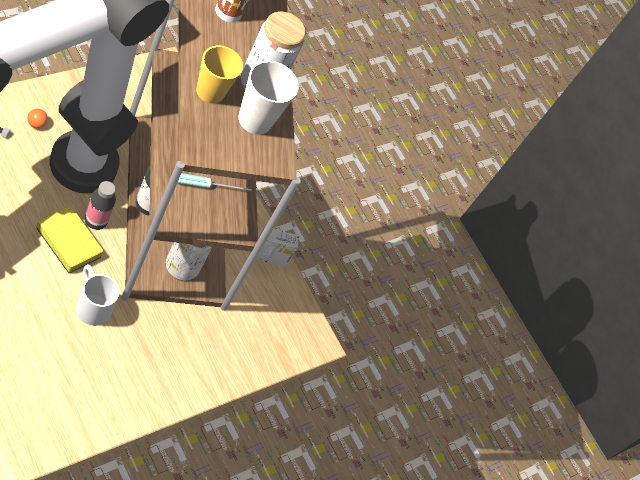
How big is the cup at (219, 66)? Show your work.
Real size ≈ 9.3 cm
Edge pixels: (199, 96), (231, 49)
Apparent size = √((231 − 199)² + (96 − 49)²) = 57 px
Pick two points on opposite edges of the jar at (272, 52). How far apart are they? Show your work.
Real size ≈ 7.1 cm
Edge pixels: (254, 43), (293, 63)
Apparent size = √((293 − 254)² + (63 − 43)²) = 44 px
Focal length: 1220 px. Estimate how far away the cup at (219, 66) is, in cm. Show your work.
Distance from the camera = focal length × real size / apparent size = 1220 × 9.3 / 57 = 199.1 cm
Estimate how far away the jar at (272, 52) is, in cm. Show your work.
Distance from the camera = focal length × real size / apparent size = 1220 × 7.1 / 44 = 196.9 cm
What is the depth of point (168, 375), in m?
2.249
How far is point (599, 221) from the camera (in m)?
3.289
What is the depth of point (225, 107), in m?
2.008
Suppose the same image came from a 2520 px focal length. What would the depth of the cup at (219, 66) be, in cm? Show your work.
Distance from the camera = focal length × real size / apparent size = 2520 × 9.3 / 57 = 411.2 cm
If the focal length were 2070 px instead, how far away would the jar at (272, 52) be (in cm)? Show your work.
Distance from the camera = focal length × real size / apparent size = 2070 × 7.1 / 44 = 334.0 cm
